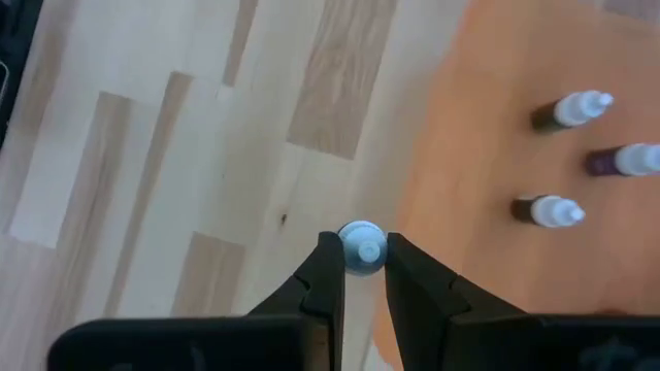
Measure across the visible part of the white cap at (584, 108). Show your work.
True size ~ 1.6 cm
Endpoints: (577, 93), (589, 119)
Apparent size = sqrt((589 - 577)**2 + (119 - 93)**2) = 29 px
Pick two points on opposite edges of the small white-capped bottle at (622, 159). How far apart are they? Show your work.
True size ~ 1.7 cm
Endpoints: (622, 146), (622, 175)
Apparent size = 175 - 146 = 29 px
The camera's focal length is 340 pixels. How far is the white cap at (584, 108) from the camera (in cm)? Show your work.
Depth = focal length * true size / apparent size = 340 * 1.6 / 29 = 18.8 cm
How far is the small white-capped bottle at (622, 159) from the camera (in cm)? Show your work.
Depth = focal length * true size / apparent size = 340 * 1.7 / 29 = 19.9 cm
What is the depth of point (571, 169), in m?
0.217
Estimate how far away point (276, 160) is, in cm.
22.2
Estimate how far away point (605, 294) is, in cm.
21.4
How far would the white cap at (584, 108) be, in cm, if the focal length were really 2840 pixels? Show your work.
Depth = focal length * true size / apparent size = 2840 * 1.6 / 29 = 156.7 cm
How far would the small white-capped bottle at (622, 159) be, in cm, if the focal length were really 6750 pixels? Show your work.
Depth = focal length * true size / apparent size = 6750 * 1.7 / 29 = 395.7 cm
